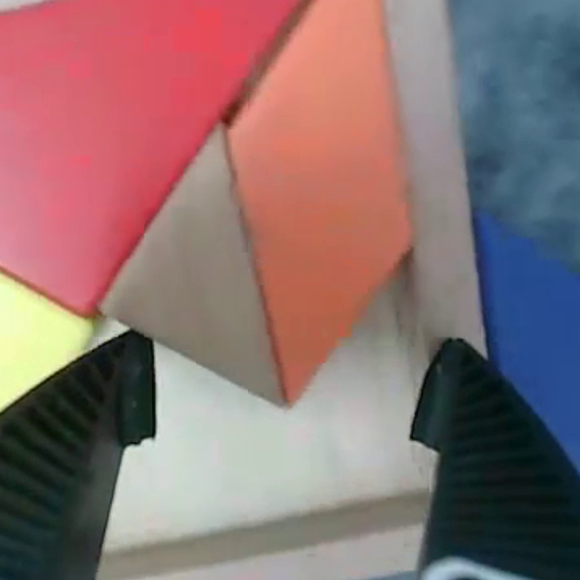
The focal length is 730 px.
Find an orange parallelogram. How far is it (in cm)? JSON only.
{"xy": [319, 187], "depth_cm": 12.0}
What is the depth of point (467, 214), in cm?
12.4
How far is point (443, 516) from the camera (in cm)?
8.4
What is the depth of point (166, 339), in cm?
12.6
